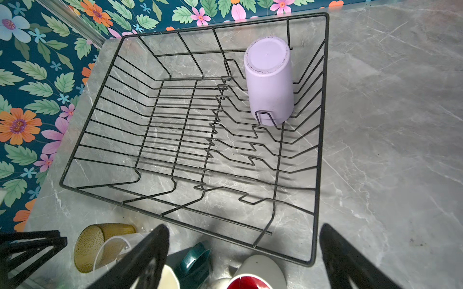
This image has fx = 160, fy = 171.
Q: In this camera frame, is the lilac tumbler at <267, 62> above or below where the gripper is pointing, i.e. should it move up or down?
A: Shift up.
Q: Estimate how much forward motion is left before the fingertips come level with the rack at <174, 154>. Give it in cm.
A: Looks like 27.6 centimetres.
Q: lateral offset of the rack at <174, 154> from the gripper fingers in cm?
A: From here, 16.2 centimetres left.
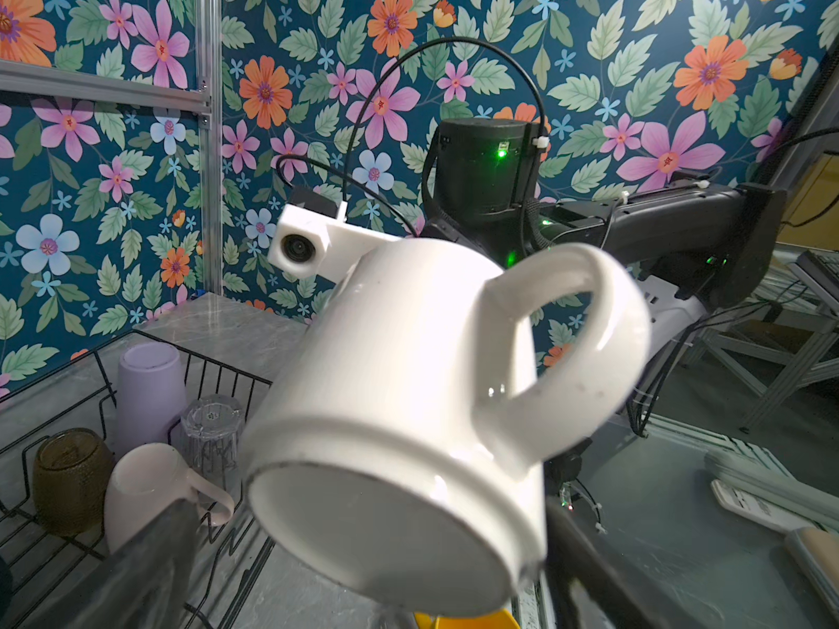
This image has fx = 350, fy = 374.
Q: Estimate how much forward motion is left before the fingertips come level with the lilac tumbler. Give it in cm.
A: Looks like 26.2 centimetres.
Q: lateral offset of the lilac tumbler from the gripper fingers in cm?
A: From here, 23.8 centimetres left.
